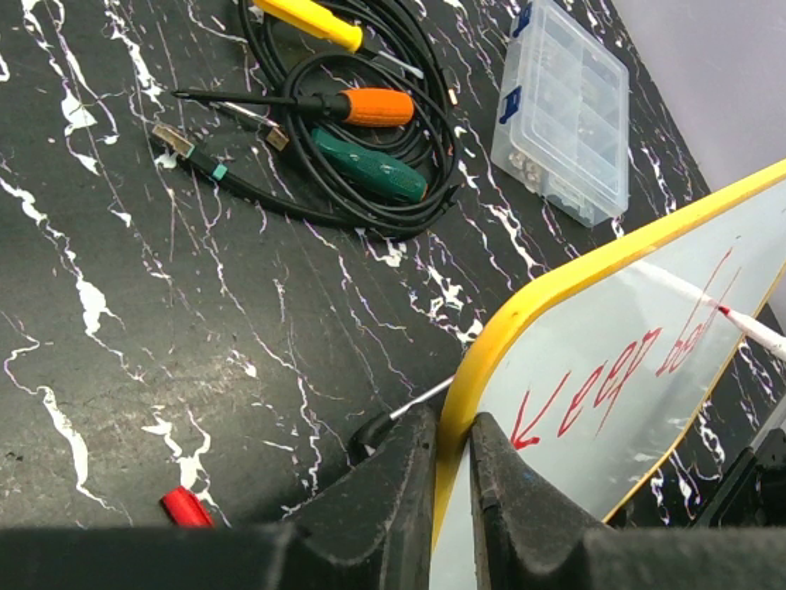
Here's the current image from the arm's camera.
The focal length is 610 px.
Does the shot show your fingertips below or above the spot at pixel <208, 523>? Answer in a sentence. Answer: The fingertips appear above the spot at pixel <208, 523> in the shot.
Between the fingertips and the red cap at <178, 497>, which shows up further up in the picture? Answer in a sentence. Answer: The fingertips are further up in the picture.
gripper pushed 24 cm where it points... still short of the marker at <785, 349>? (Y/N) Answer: N.
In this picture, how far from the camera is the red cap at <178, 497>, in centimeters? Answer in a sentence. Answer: Its depth is about 29.1 cm.
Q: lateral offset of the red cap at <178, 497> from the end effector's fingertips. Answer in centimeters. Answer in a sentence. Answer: My estimate is 13.3 cm to the left.
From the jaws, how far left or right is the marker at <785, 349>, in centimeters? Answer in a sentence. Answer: My estimate is 16.3 cm to the right.
